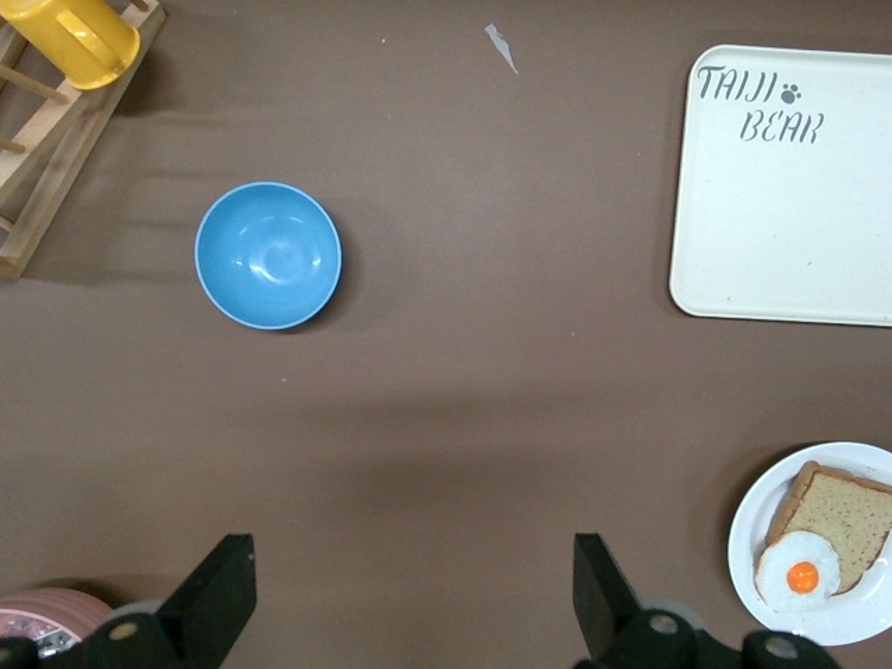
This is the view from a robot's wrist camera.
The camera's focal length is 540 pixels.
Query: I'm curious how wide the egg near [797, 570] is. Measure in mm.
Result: 81mm
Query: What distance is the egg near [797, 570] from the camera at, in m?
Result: 0.55m
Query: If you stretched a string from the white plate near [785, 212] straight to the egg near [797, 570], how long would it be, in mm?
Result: 367mm
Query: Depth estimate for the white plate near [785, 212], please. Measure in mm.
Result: 547mm
